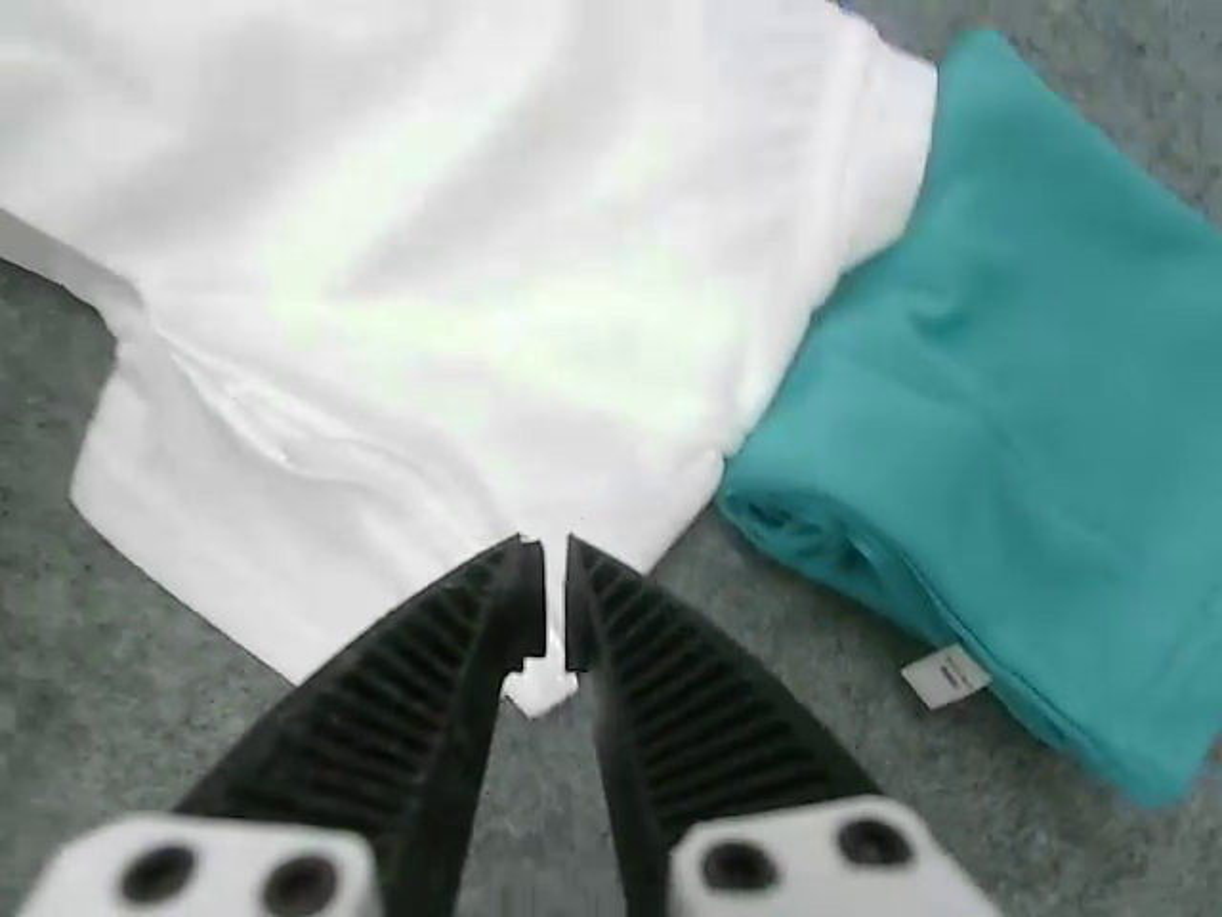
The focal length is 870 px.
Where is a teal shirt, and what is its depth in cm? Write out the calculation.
Position in the image: (993, 344)
Endpoints: (925, 640), (1199, 214)
Apparent span = sqrt((1199 - 925)^2 + (640 - 214)^2) = 507 px
Physical span: about 14.3 cm
Distance from the camera = focal length * physical span / apparent span = 870 * 14.3 / 507 = 24.5 cm
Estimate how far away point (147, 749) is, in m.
0.205
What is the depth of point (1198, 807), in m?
0.275
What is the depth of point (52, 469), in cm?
19.8
